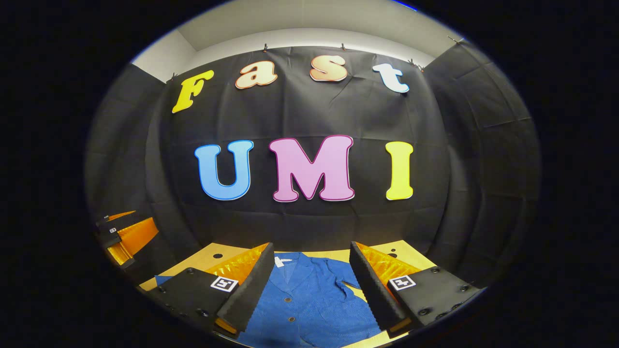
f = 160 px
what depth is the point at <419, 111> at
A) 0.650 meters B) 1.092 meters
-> A)
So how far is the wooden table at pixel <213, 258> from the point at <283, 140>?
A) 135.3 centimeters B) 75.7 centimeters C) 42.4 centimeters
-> B)
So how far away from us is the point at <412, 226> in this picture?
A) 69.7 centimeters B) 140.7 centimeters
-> A)
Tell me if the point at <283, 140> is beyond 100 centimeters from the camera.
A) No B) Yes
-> A)
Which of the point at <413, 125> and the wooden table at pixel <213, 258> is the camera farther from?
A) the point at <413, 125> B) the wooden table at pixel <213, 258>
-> A)
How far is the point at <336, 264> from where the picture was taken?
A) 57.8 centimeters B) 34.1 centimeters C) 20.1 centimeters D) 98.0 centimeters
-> A)
